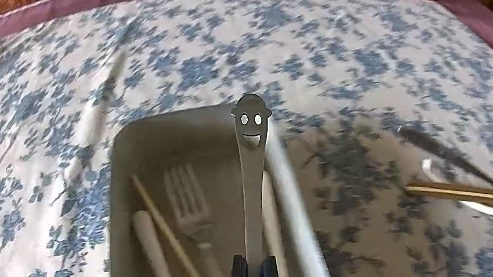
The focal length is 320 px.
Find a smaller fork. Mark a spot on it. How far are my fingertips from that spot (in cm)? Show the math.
Where the fingertips would meet: at (254, 269), depth ≈ 13.1 cm
Smaller fork: at (190, 206), depth ≈ 25.2 cm
Forward = object depth − fingertip depth = 25.2 − 13.1 = 12.1 cm
Right of the fingertips ≈ -5.1 cm
Down from the fingertips ≈ -1.9 cm
Total distance = √(forward² + right² + down²) = √(12.1² + (-5.1)² + (-1.9)²) = 13.3 cm
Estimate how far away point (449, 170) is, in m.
0.290
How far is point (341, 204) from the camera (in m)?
0.263
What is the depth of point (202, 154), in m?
0.276
